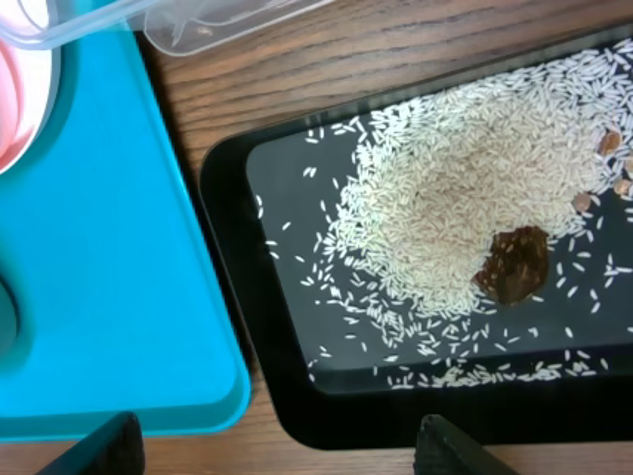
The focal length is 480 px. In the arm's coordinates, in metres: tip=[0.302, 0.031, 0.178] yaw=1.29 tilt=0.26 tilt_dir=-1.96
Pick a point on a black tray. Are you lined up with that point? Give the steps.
Black tray: pixel (342, 412)
Spot straight below the gripper: (367, 201)
Gap right in the picture: about -0.005 m
Gap up in the picture: about -0.135 m
Picture right, in the arm's axes = (cos(yaw), sin(yaw)) = (cos(1.29), sin(1.29)) = (0.277, 0.961)
Picture up, in the arm's axes = (-sin(yaw), cos(yaw)) = (-0.961, 0.277)
Move = gap right * picture right + gap up * picture up = -0.005 * (0.277, 0.961) + (-0.135) * (-0.961, 0.277) = (0.128, -0.042) m
Target = tip + move = (0.302, 0.031) + (0.128, -0.042) = (0.430, -0.011) m
Distance to move = sqrt(0.128^2 + (-0.042)^2) = 0.135 m
Lined up (within 0.02 m)? 0.135 >= 0.02, so no
